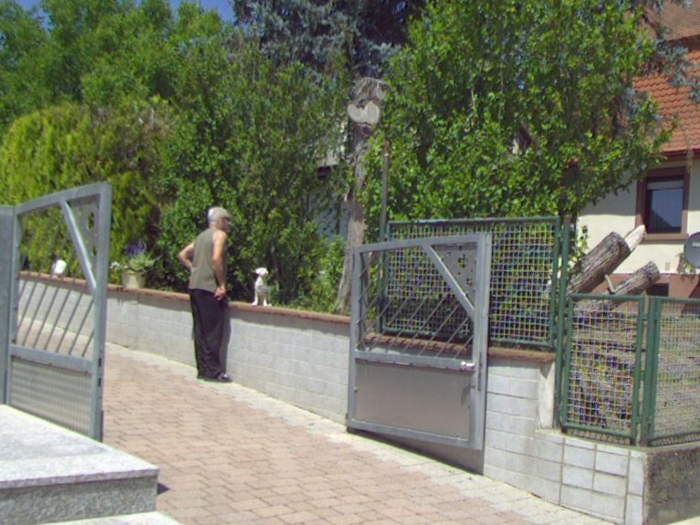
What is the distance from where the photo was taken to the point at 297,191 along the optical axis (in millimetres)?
10000

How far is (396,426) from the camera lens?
674 centimetres

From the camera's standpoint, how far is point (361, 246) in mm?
7170

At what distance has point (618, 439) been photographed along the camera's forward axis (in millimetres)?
5541

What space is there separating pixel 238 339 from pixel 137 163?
4.42 meters

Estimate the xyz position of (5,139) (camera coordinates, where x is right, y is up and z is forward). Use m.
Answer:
(-5.15, 1.77, 13.71)

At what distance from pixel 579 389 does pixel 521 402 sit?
1.30 ft

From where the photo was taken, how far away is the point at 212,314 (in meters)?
8.63

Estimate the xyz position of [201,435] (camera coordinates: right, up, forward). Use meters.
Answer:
(-1.07, -1.20, 6.48)

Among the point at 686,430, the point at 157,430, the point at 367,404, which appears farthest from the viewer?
the point at 367,404

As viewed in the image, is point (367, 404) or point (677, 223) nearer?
point (367, 404)

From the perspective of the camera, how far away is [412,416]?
6703 mm

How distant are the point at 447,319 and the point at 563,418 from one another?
126cm

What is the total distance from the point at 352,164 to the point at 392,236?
1354 millimetres

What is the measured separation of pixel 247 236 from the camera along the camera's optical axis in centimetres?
949

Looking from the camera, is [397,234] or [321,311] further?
[321,311]

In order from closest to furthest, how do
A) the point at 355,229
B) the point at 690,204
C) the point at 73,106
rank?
1. the point at 355,229
2. the point at 73,106
3. the point at 690,204

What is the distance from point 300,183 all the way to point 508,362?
4.15 meters

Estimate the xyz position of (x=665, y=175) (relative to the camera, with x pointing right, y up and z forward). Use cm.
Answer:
(786, 206, 2264)

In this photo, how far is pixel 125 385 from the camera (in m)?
7.79

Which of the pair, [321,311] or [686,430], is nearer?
[686,430]

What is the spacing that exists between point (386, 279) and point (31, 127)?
7414 mm

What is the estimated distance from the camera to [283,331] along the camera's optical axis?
8.15m
